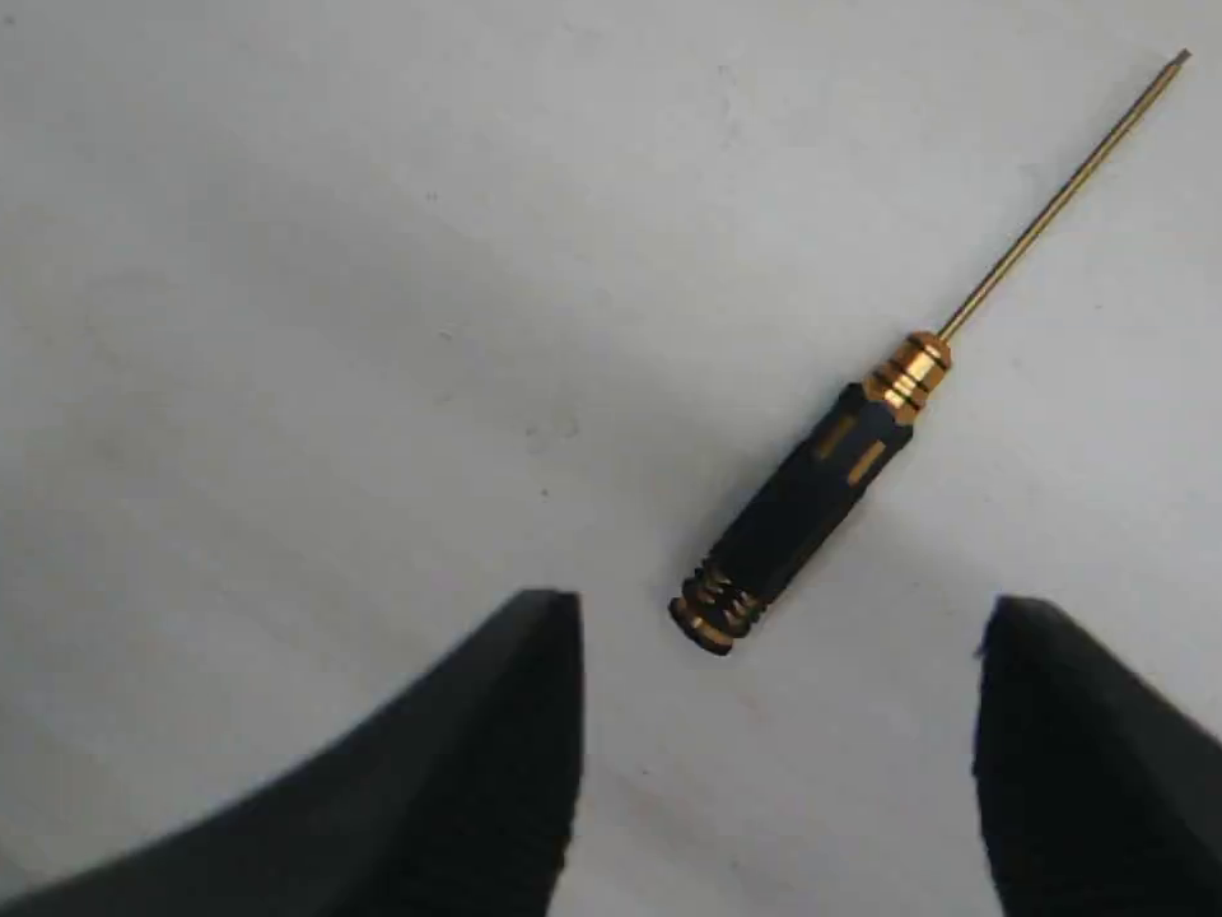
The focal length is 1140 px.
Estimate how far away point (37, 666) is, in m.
0.276
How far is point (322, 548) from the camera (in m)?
0.270
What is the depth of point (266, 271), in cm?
26.7
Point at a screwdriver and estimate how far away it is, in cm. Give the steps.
Position in the image: (808, 497)
Edges: (690, 637), (1180, 51)
Size in pixels = sqrt((1180 - 690)^2 + (637 - 51)^2) = 764 px
Actual size ≈ 16.8 cm
Distance from the camera = focal length * actual size / size in pixels = 1140 * 16.8 / 764 = 25.1 cm
